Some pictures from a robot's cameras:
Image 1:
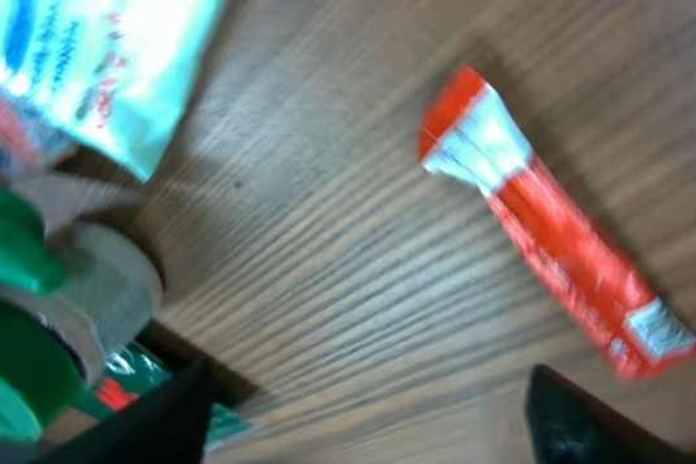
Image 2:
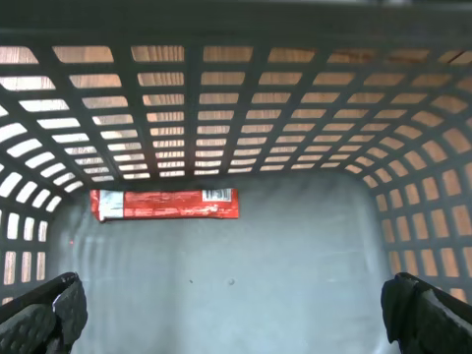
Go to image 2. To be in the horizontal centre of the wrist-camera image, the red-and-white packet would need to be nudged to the right.
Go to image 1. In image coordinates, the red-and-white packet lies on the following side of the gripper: right.
